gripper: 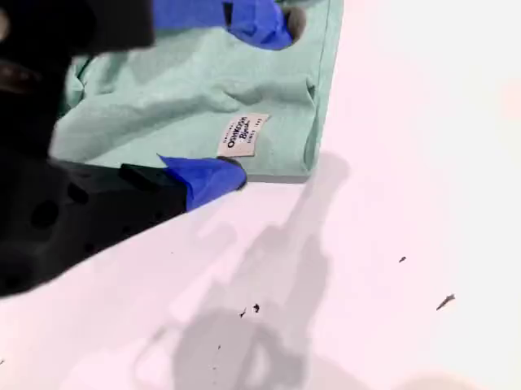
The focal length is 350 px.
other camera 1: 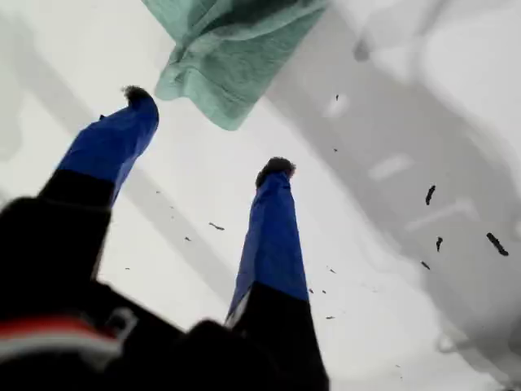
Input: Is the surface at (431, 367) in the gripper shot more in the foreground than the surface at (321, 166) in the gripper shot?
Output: Yes.
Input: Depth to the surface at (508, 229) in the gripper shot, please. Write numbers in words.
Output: Eleven centimetres.
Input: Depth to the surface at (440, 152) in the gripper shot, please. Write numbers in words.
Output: Thirteen centimetres.
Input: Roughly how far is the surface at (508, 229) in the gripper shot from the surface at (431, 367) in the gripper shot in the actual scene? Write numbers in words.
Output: Five centimetres.
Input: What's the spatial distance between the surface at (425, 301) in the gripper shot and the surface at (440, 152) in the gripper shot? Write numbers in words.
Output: Six centimetres.
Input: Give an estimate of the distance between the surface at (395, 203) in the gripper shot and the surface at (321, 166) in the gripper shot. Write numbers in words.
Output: Four centimetres.
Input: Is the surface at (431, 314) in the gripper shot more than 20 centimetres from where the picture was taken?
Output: No.
